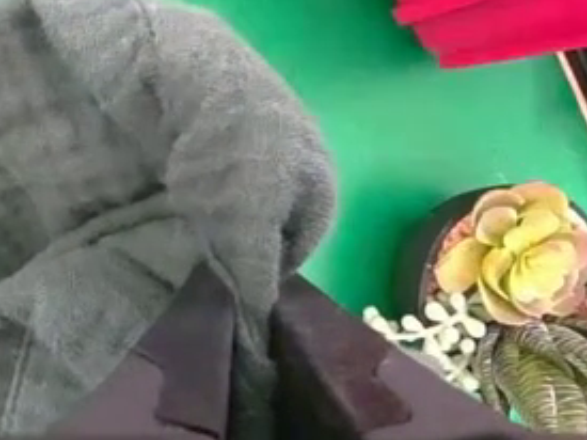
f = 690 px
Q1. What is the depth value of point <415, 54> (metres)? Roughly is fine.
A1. Maybe 0.38 m.

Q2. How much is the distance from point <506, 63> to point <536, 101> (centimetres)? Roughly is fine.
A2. The distance is about 3 cm.

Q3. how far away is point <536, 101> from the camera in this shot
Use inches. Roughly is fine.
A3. Depth: 16 in.

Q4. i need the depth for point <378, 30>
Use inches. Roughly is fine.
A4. Approximately 15 in.

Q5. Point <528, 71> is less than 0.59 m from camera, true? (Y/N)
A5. Y

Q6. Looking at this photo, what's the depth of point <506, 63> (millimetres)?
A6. Roughly 400 mm.

